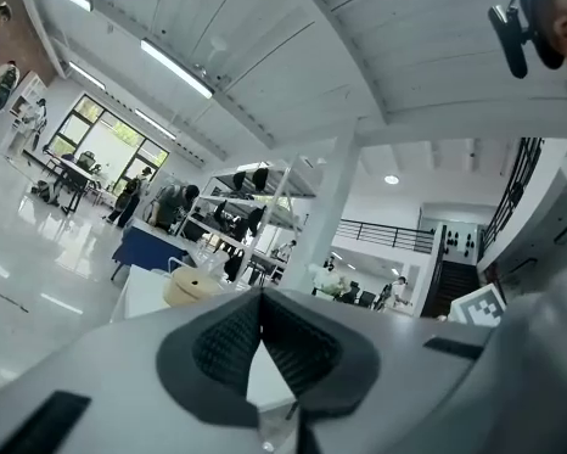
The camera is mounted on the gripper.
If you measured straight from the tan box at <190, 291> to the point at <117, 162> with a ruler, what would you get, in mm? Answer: Around 5074 mm
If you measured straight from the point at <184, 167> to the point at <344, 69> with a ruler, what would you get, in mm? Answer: Around 4309 mm
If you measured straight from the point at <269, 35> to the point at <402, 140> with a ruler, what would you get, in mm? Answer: Around 1779 mm
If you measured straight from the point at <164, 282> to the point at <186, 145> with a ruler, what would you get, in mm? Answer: Around 4513 mm
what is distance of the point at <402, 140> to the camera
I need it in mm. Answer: Around 1711 mm
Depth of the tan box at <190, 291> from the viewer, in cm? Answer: Around 49.7 cm
